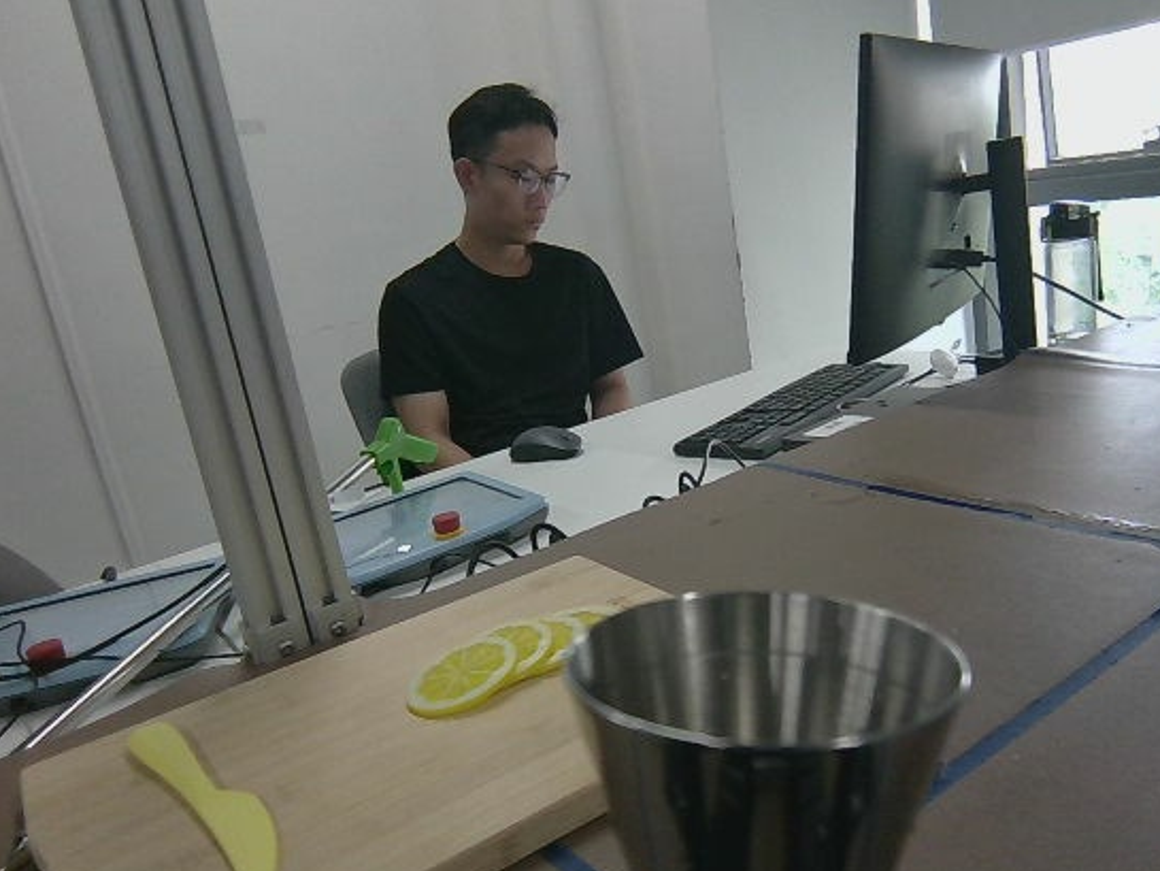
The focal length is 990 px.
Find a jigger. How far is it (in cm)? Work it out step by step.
Location: (782, 806)
Opposite edges: (605, 789), (926, 789)
Apparent span = 926 - 605 = 321 px
True span: about 3.6 cm
Distance from the camera = focal length * true span / apparent span = 990 * 3.6 / 321 = 11.1 cm
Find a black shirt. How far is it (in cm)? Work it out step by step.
Location: (516, 348)
Opposite edges: (382, 376), (615, 300)
Apparent span = sqrt((615 - 382)^2 + (376 - 300)^2) = 245 px
True span: about 48.5 cm
Distance from the camera = focal length * true span / apparent span = 990 * 48.5 / 245 = 196.0 cm
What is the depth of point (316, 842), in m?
0.40
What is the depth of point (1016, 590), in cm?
55.7
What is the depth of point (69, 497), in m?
2.21
